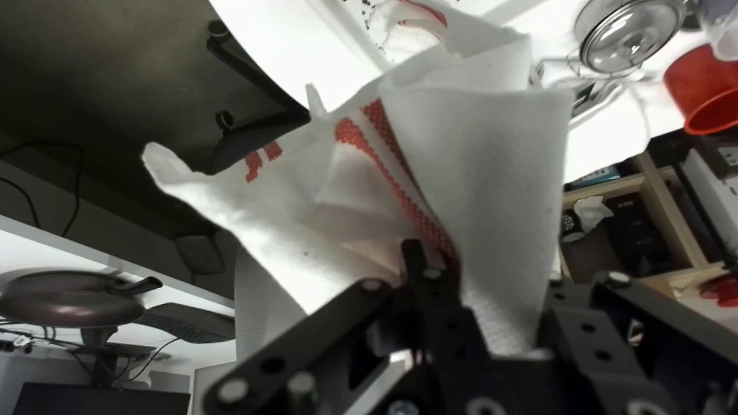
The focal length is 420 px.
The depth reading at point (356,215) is 16.0 cm.
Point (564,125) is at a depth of 12.4 cm.
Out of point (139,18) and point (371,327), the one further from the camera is point (139,18).
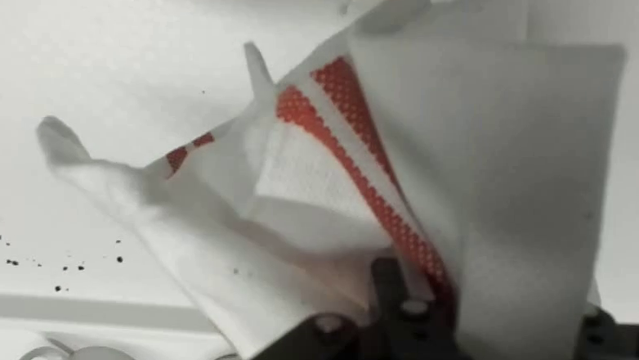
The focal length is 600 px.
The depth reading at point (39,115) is 41.3 cm.
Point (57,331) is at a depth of 52.3 cm.
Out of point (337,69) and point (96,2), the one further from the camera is point (96,2).
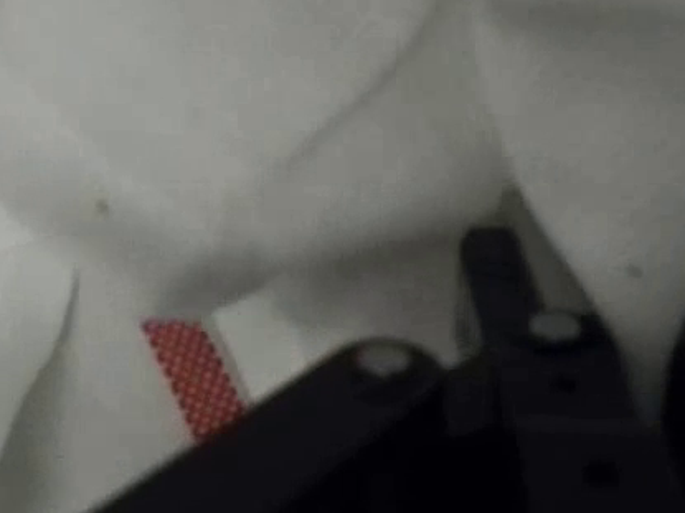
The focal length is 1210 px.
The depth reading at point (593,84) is 14.0 cm.
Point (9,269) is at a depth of 19.2 cm.
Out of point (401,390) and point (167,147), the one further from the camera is point (167,147).
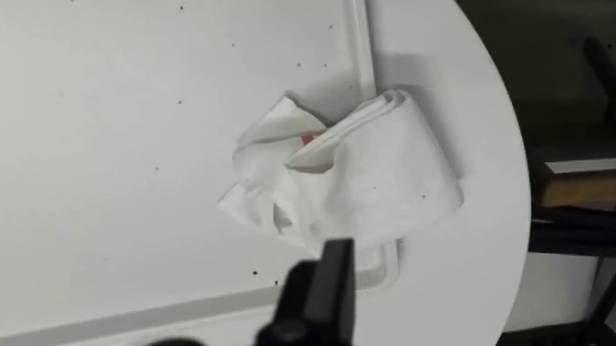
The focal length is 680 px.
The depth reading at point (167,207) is 66.8 cm.
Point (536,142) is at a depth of 98.2 cm.
